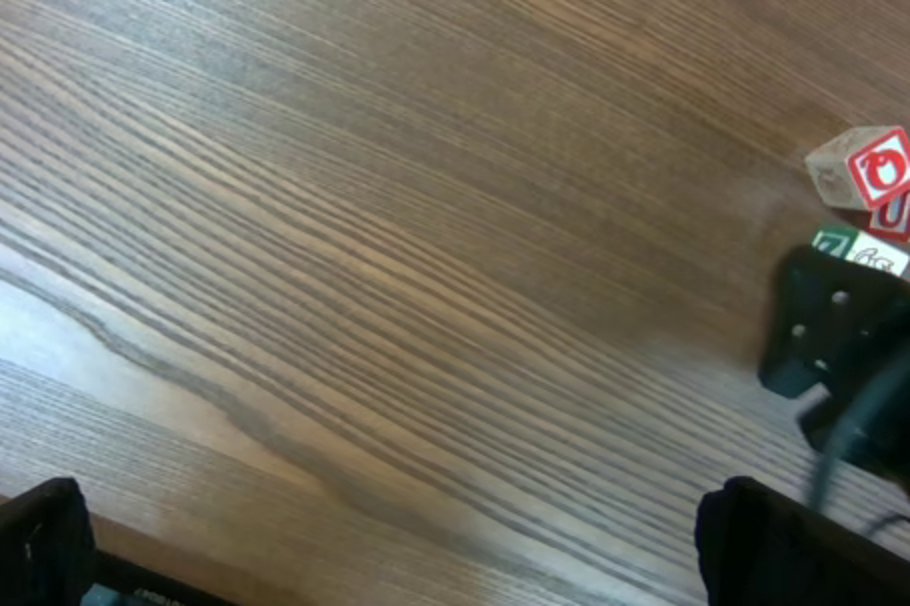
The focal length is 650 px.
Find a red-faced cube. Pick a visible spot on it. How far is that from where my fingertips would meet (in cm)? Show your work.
Where the fingertips would meet: at (400, 513), depth: about 9.5 cm
Red-faced cube: at (865, 169), depth: about 30.1 cm
Forward = object depth - fingertip depth = 30.1 - 9.5 = 20.6 cm
Right of the fingertips: about 21.5 cm
Down from the fingertips: about -8.7 cm
Straight-line distance = sqrt(forward^2 + right^2 + down^2) = sqrt(20.6^2 + 21.5^2 + (-8.7)^2) = 31.0 cm
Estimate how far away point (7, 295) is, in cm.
32.5
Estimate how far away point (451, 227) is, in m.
0.328
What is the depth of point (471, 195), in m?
0.326
